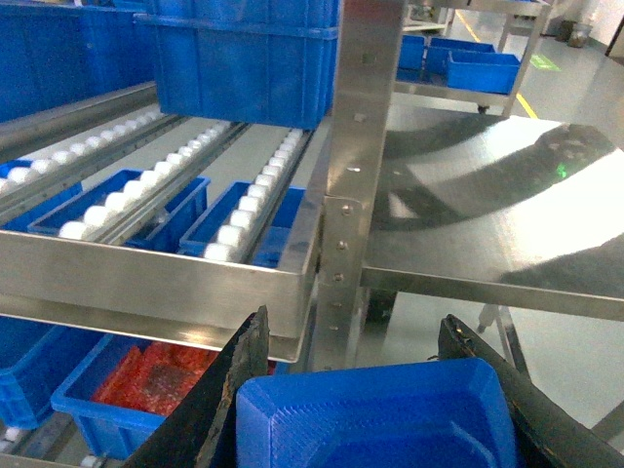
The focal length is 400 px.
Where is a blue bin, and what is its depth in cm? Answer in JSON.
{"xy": [432, 414], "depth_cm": 6.1}
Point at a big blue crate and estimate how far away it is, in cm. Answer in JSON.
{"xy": [161, 238], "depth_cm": 108.4}
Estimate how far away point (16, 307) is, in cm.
36.0
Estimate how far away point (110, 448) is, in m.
0.660
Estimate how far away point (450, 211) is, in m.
0.622
